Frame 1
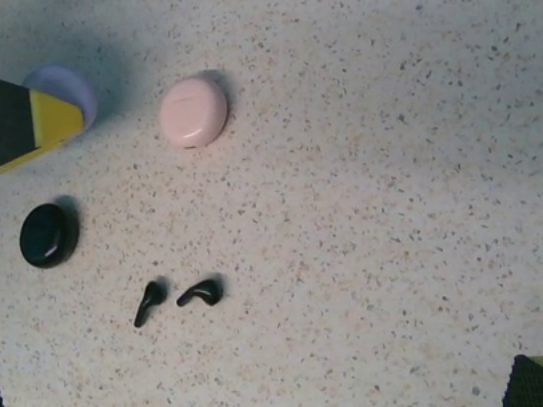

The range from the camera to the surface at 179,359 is 32.4 cm.
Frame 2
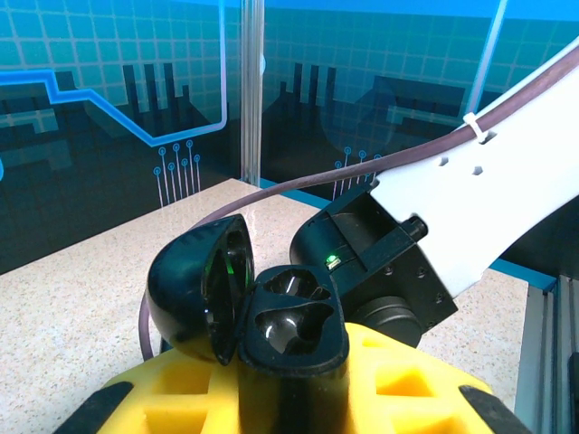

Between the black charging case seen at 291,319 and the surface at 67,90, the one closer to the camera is the black charging case seen at 291,319.
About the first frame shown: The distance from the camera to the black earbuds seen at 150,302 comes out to 32.9 cm.
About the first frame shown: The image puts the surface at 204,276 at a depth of 32.8 cm.
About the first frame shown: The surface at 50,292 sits 38.5 cm from the camera.
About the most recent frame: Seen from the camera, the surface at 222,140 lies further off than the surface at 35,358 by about 45.3 cm.
